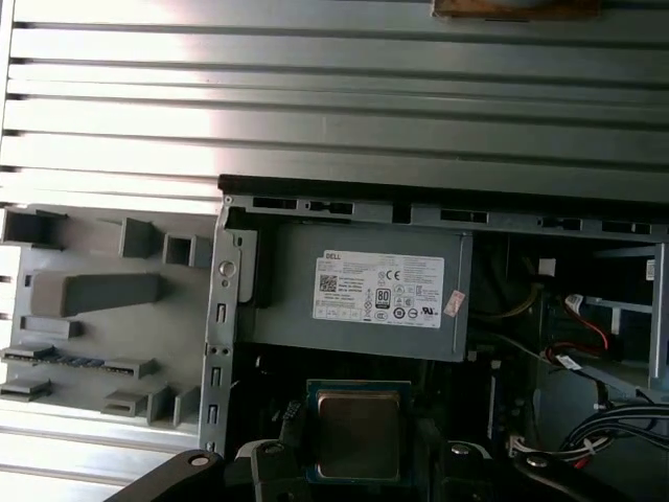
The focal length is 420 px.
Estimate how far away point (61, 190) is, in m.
0.441
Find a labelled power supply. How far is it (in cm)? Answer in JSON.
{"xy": [356, 287], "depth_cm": 25.5}
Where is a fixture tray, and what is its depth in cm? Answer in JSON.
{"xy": [94, 302], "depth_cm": 31.9}
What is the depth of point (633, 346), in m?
0.295
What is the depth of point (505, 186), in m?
0.401
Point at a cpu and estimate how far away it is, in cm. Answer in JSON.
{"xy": [359, 434], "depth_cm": 14.9}
